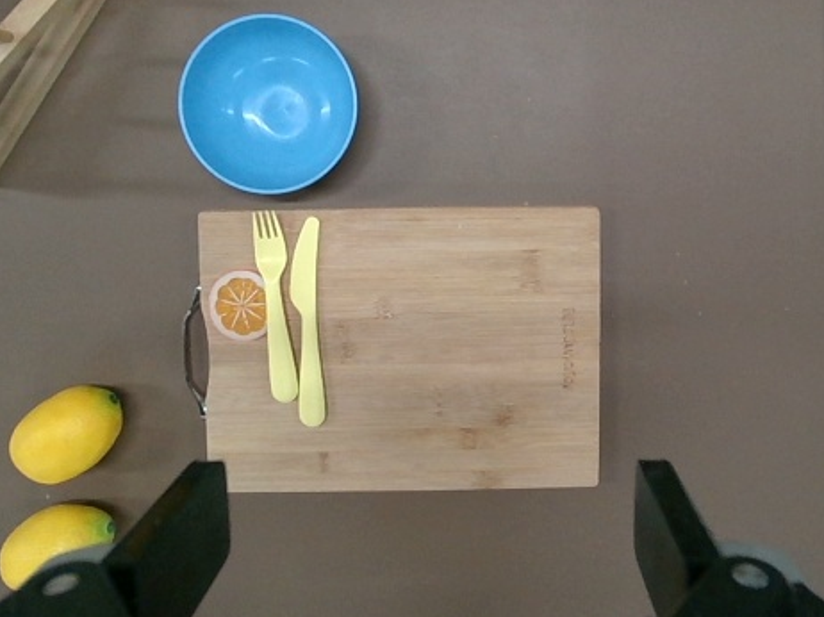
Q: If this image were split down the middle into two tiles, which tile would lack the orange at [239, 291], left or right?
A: right
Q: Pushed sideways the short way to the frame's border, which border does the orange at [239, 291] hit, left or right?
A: left
